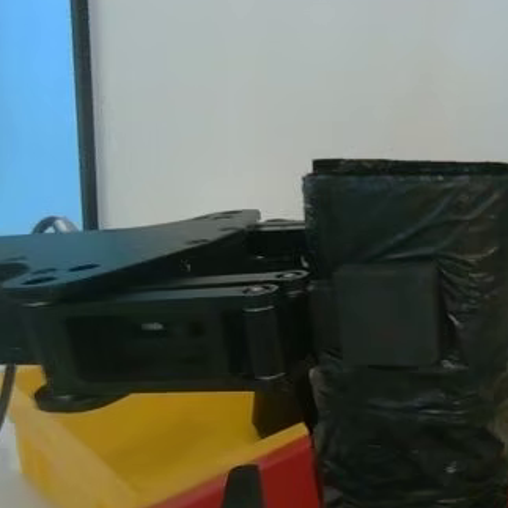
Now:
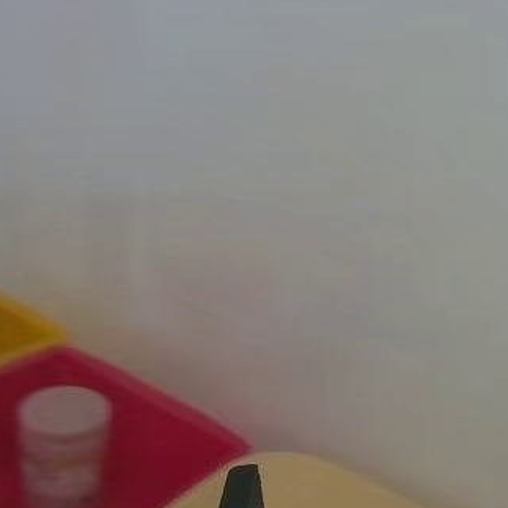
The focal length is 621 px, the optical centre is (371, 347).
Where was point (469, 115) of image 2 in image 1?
out of view
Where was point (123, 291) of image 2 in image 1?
hidden
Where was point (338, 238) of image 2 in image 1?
out of view
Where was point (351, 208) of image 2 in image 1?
out of view
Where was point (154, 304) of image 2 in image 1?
hidden
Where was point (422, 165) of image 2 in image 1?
out of view
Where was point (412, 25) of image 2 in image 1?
out of view
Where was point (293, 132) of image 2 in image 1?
out of view
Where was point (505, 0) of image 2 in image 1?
out of view
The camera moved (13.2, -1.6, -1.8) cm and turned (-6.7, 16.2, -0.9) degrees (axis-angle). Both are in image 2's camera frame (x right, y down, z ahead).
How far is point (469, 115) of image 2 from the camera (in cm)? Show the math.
In image 1: out of view, so can't triangulate
Estimated depth ≈ 31.8 cm
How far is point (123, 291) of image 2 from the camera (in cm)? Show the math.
In image 1: hidden, so can't triangulate
Estimated depth ≈ 50.0 cm
